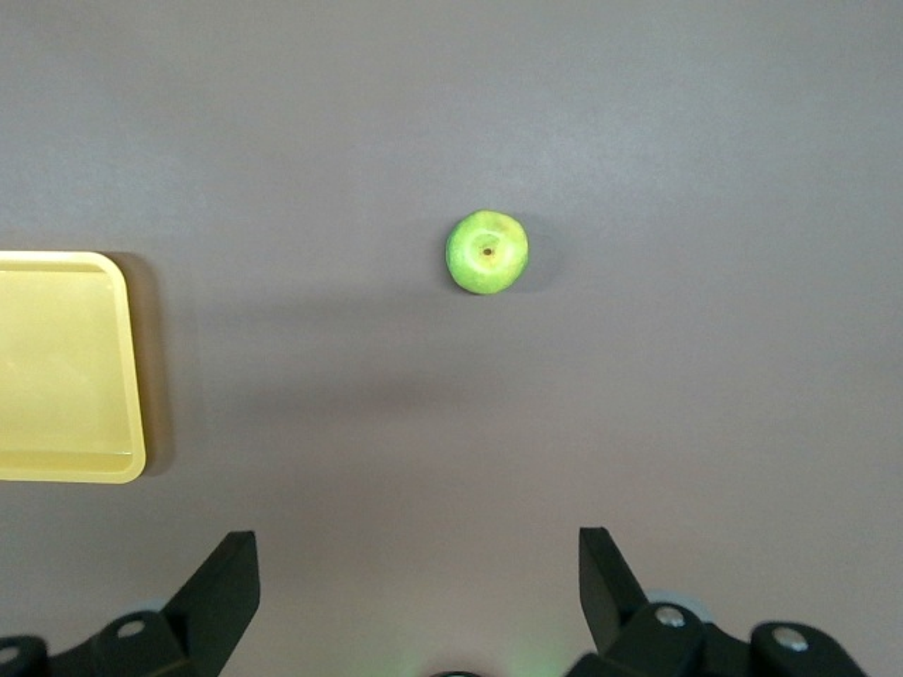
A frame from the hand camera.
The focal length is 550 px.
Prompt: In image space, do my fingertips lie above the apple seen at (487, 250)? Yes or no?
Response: No.

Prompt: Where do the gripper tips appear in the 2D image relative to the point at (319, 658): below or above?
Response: In the 2D image, the gripper tips are above the point at (319, 658).

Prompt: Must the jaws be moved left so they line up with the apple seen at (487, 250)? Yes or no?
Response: no

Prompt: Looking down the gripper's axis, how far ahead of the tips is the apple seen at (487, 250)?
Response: It's 0.359 m.

